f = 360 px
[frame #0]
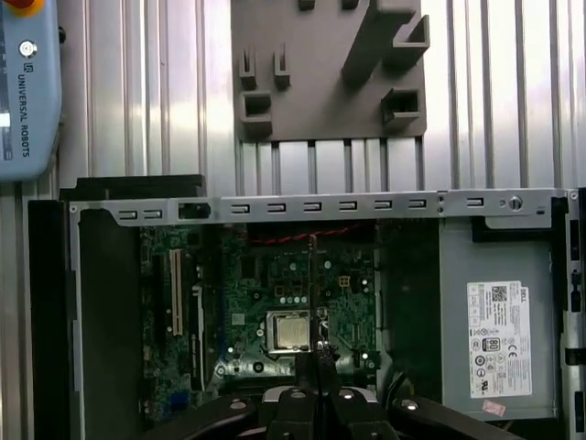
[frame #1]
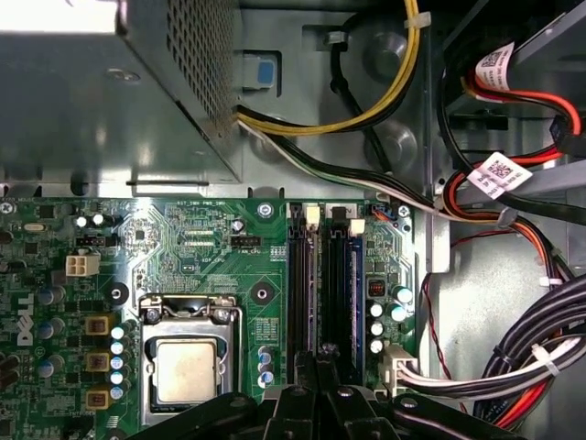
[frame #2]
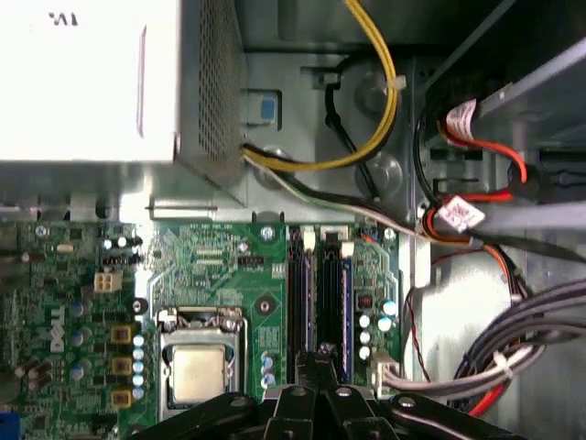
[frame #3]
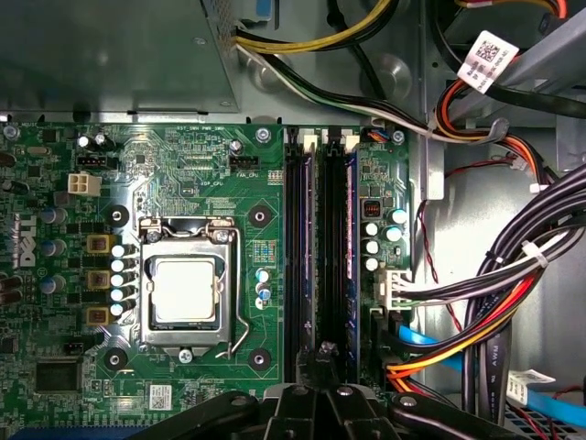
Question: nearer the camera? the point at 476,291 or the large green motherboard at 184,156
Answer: the point at 476,291

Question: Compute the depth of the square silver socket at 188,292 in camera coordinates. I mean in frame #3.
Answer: 185 mm

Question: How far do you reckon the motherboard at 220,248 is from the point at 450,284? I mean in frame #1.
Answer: 132 mm

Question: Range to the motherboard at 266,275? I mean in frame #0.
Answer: 379 mm

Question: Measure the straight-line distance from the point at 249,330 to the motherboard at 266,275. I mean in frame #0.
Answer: 60 mm

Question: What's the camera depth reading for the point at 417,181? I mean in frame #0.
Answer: 399 mm

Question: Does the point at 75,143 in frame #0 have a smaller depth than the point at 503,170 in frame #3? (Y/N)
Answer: N

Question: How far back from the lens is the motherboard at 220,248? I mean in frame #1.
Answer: 190 mm

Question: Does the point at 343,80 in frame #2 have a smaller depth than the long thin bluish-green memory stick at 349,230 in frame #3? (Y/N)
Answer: N

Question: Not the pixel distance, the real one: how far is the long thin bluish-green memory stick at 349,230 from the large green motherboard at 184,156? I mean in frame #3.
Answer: 96 mm

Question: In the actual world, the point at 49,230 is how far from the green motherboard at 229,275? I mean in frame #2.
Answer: 109 mm

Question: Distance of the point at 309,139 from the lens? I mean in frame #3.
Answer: 175 mm

